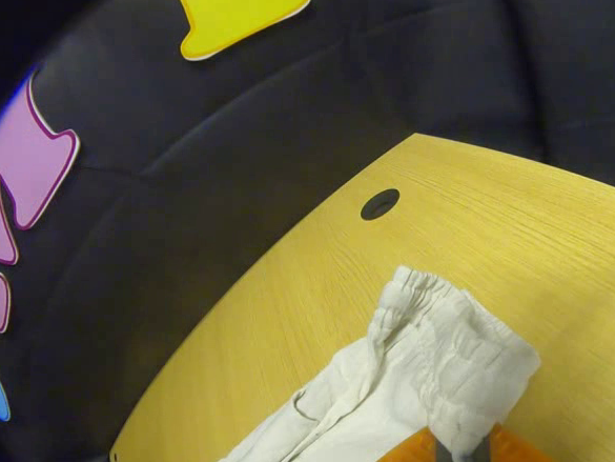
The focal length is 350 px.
distance from the surface at (335, 183) to the surface at (313, 295) is roughly 23.4 centimeters
The distance separating the surface at (216, 327) and the surface at (314, 428) is roughly 31.3 centimeters.
The photo places the surface at (216, 327) at a depth of 45.1 centimeters.
The segment joining the surface at (462, 62) and the surface at (424, 71) has a length of 6.2 centimeters.
The camera's distance to the surface at (462, 62) comes out to 42.8 centimeters.
